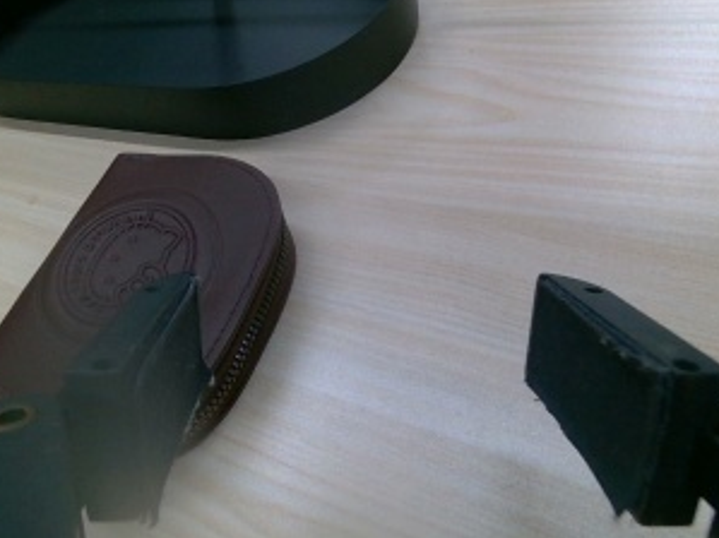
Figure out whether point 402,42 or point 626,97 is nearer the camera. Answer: In the comparison between point 626,97 and point 402,42, the closer to the camera is point 626,97.
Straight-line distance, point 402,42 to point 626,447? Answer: In the real scene, point 402,42 and point 626,447 are separated by 21.2 centimeters, point to point.
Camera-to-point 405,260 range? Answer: Point 405,260 has a depth from the camera of 18.5 centimeters.
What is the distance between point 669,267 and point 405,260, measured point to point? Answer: A string stretched from point 669,267 to point 405,260 would measure 8.1 centimeters.
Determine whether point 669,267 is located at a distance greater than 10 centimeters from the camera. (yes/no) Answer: Yes.
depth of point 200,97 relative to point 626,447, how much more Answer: From the viewpoint, point 200,97 is farther than point 626,447 by approximately 14.6 centimeters.
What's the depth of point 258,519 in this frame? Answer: Point 258,519 sits 14.4 centimeters from the camera.
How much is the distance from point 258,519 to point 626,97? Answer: The estimated distance from point 626,97 to point 258,519 is 20.1 centimeters.
